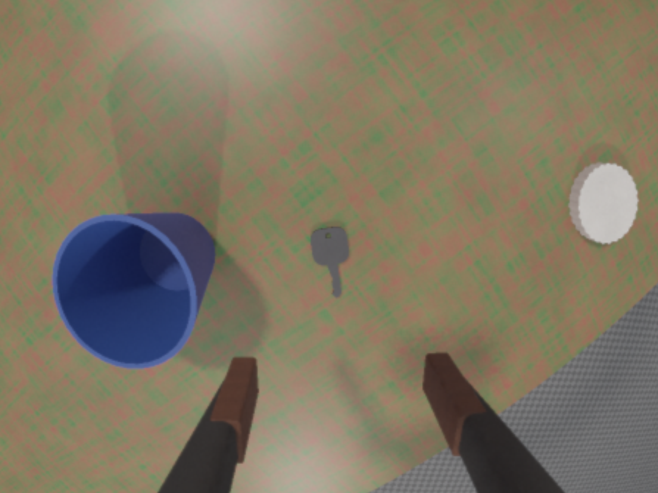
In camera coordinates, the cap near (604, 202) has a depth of 28 cm.
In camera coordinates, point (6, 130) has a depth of 27 cm.
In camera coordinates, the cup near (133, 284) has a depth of 27 cm.
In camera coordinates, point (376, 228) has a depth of 29 cm.
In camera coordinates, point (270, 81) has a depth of 27 cm.
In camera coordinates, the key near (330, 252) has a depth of 29 cm.
